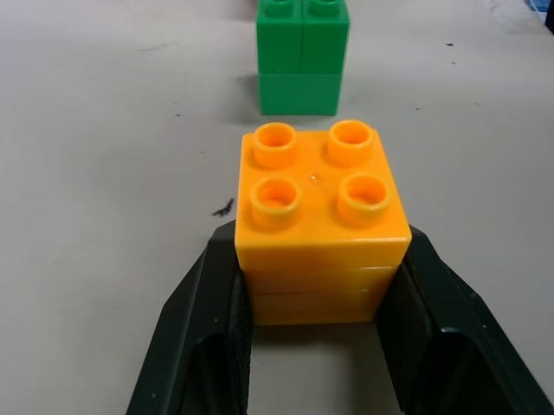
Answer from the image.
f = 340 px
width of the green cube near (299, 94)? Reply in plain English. 1.5 cm
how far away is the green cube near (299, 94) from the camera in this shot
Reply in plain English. About 12.9 cm from the camera.
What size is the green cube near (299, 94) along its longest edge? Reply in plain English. Maybe 3.0 cm.
